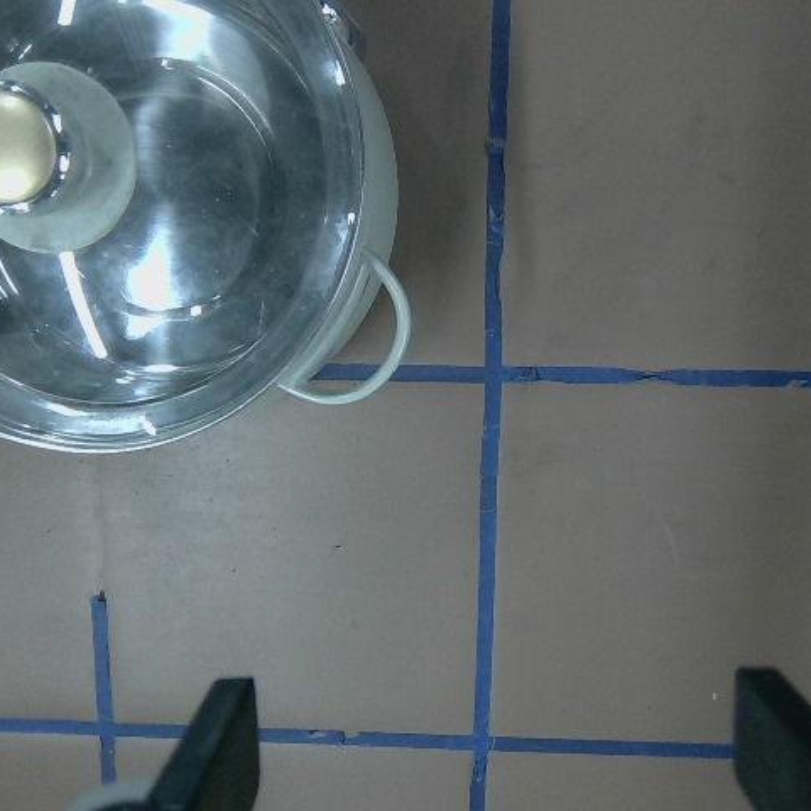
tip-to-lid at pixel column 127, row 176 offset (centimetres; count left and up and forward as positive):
(12.6, 12.8, 14.8)
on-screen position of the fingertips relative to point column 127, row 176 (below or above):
below
